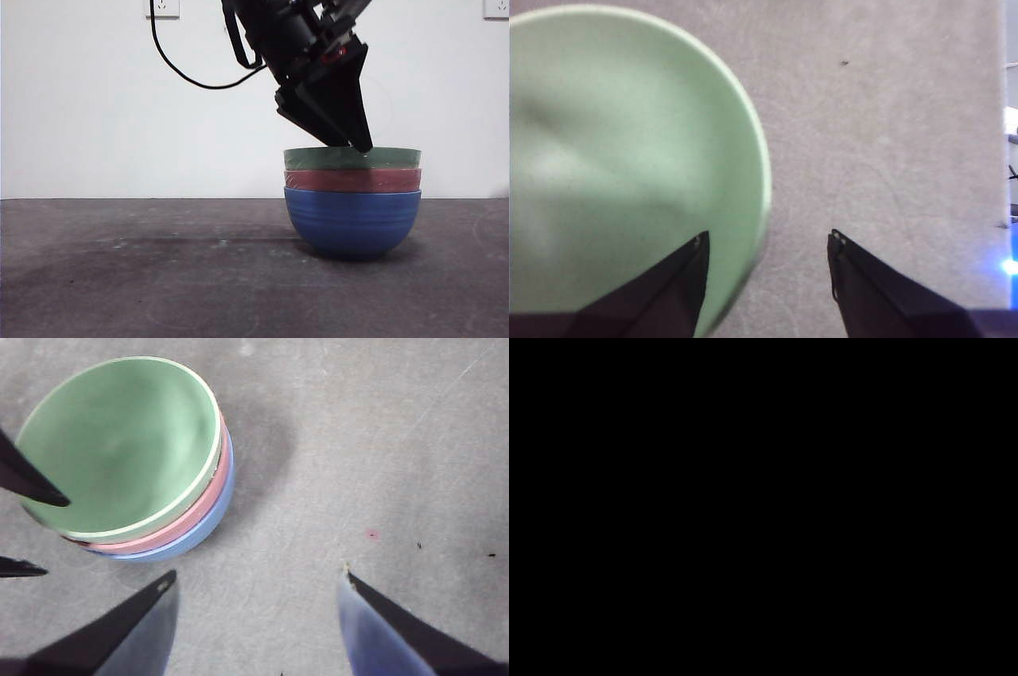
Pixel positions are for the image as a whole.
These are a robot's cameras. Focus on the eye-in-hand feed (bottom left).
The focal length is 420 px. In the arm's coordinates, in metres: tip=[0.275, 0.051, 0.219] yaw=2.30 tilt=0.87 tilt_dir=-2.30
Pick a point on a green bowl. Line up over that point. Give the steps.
Green bowl: pixel (117, 447)
Spot straight below the gripper: (292, 662)
Gap right in the image ~ -0.145 m
Gap up in the image ~ 0.172 m
Image right, in the arm's axes = (cos(yaw), sin(yaw)) = (cos(2.30), sin(2.30)) = (-0.666, 0.746)
Image up, in the arm's axes = (-sin(yaw), cos(yaw)) = (-0.746, -0.666)
Move = gap right * image right + gap up * image up = -0.145 * (-0.666, 0.746) + 0.172 * (-0.746, -0.666) = (-0.032, -0.223) m
Goal = tip + move = (0.275, 0.051) + (-0.032, -0.223) = (0.243, -0.172) m
Distance to move = sqrt((-0.032)**2 + (-0.223)**2) = 0.225 m
Already lined up (within 0.02 m)? 0.225 >= 0.02, so no
